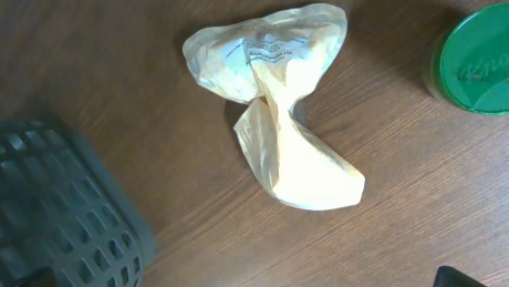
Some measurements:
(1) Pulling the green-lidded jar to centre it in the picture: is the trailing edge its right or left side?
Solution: right
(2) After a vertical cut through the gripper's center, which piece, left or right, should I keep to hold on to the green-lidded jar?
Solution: right
